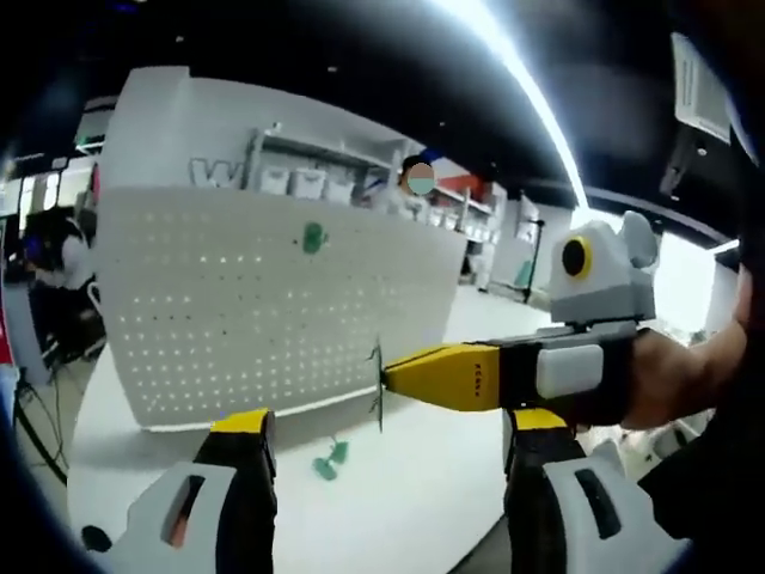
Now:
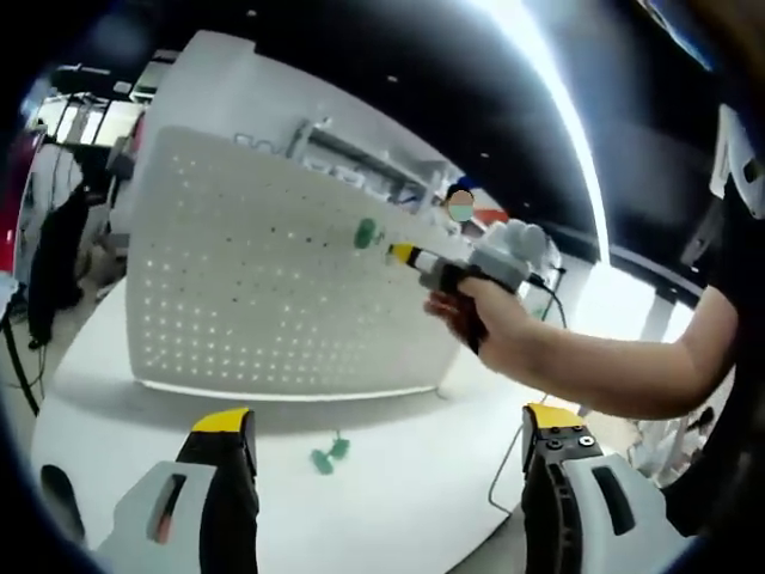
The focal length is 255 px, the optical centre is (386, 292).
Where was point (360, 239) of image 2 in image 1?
[311, 246]
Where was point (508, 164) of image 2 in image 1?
[467, 129]
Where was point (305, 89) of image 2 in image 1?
[250, 99]
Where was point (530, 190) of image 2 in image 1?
[494, 150]
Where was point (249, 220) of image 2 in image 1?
[199, 257]
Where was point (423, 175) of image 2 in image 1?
[384, 156]
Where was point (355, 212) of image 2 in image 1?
[299, 220]
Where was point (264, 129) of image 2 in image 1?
[218, 149]
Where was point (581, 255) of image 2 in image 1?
[558, 203]
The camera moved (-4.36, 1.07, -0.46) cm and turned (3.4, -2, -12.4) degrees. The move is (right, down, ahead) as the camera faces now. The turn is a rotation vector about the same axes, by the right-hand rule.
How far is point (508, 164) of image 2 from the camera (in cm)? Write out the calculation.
Same point in image 1: (467, 129)
Lens distortion: too large to triangulate
Depth ~ 288.5 cm
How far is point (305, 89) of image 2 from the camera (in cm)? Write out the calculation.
Same point in image 1: (250, 99)
Lens distortion: too large to triangulate
Depth ~ 202.2 cm
